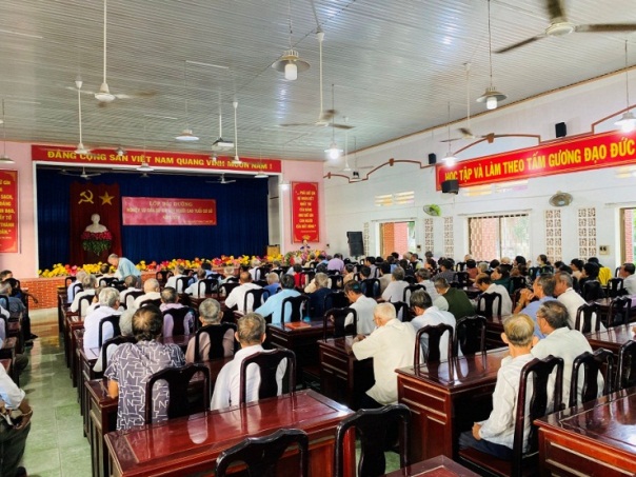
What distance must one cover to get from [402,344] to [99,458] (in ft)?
6.77

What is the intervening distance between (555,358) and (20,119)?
10.6m

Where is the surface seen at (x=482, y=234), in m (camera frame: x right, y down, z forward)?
(3.86, -0.10, 10.90)

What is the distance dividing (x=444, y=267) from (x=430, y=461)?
5.99 metres

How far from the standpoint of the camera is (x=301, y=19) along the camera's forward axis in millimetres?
5574

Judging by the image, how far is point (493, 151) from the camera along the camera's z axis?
404 inches

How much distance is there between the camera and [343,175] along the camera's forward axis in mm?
15078

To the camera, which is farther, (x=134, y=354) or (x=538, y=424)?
(x=134, y=354)

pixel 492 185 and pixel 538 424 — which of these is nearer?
pixel 538 424

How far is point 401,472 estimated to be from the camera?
1.81 meters

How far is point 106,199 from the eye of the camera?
47.5 ft

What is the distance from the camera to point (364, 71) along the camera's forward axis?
7383mm

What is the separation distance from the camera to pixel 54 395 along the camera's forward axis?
491 cm

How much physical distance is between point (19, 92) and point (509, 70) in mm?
8202

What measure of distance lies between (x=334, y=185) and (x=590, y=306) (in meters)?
11.8

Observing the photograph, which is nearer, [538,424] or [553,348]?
[538,424]

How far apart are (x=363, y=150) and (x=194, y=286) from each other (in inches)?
328

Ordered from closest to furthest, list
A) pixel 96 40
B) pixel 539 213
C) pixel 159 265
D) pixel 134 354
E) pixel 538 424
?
pixel 538 424
pixel 134 354
pixel 96 40
pixel 539 213
pixel 159 265

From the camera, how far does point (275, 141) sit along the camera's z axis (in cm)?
1252

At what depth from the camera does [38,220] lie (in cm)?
1348

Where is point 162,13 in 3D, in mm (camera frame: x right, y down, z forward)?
(-1775, -2575, 5312)

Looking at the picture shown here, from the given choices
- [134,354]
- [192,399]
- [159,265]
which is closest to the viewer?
[134,354]

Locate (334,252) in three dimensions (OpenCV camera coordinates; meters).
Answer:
(0.55, 0.46, 15.70)
